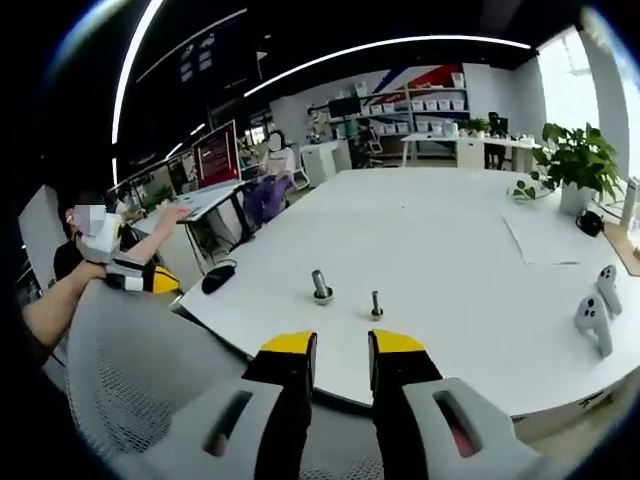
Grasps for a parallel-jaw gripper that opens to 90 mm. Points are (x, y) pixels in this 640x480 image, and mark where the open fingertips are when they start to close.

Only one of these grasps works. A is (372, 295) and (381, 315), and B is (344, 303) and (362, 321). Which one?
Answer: A

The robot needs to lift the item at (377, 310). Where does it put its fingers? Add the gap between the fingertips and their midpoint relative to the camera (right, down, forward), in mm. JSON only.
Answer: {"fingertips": [[366, 313], [386, 298]], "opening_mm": 46, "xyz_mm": [72, 110, 332]}

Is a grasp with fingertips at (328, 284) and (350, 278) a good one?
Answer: No

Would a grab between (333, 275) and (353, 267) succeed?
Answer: No

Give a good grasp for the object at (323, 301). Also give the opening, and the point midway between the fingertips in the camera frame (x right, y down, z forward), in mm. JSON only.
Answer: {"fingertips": [[309, 288], [331, 283]], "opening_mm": 42, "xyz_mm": [-22, 85, 378]}

